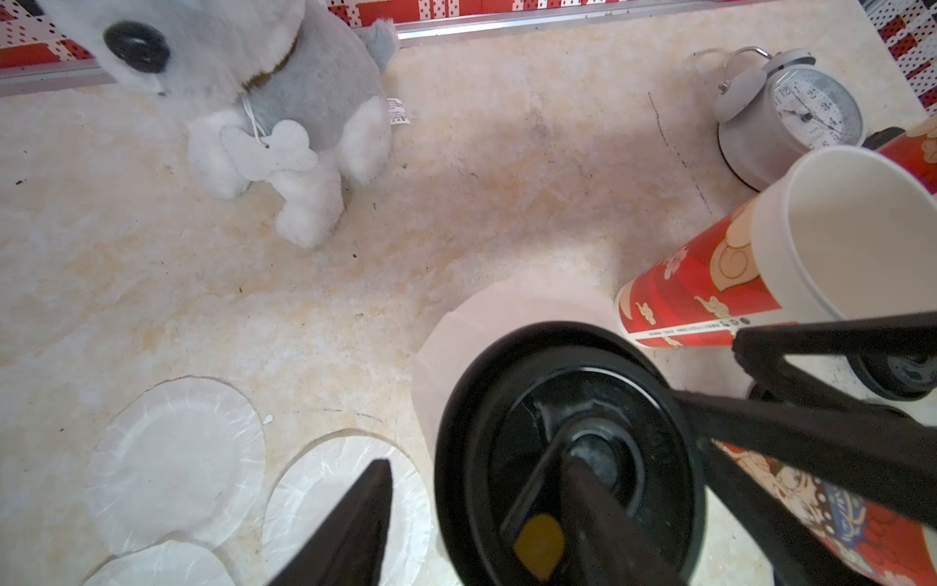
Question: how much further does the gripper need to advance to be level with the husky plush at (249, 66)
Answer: Estimated 133 millimetres.

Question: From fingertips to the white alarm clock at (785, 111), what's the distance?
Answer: About 432 millimetres straight-line.

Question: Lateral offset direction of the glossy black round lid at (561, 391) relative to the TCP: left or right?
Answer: Should be right.

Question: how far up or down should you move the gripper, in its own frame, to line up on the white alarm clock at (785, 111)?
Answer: The gripper should go 89 millimetres up.

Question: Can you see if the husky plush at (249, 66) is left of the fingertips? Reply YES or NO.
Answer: YES

